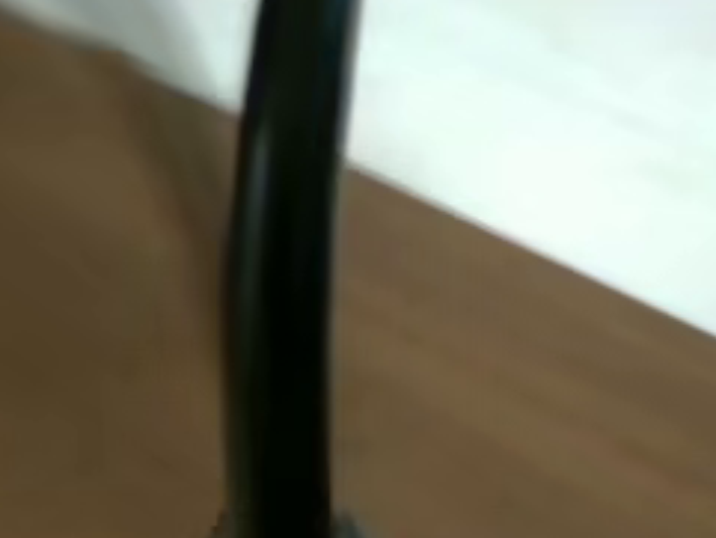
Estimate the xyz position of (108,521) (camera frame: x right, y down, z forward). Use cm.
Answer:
(-12.7, 12.7, 49.1)

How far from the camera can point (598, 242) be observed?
0.63 m

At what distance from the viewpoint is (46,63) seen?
0.72m

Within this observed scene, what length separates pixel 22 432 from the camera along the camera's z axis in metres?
0.52

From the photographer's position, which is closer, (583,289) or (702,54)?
(702,54)

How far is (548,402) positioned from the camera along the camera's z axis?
579mm

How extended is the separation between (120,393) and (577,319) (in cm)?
28.8

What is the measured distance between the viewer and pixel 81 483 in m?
0.50

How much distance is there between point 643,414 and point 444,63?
24.2 cm

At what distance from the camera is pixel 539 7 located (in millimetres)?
543

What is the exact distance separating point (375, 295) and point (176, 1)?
0.850ft

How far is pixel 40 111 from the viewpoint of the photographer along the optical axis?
2.254ft

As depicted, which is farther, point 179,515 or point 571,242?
point 571,242

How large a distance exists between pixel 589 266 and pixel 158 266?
28.2cm

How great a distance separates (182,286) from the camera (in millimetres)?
598

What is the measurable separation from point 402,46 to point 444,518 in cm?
28.6

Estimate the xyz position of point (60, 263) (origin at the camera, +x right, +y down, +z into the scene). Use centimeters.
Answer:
(-18.7, -0.4, 59.7)

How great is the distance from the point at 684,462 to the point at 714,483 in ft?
0.06

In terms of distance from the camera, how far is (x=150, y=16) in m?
0.70

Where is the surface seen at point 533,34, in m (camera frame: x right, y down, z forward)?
(0.101, -0.136, 0.557)

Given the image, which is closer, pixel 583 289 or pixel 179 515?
pixel 179 515
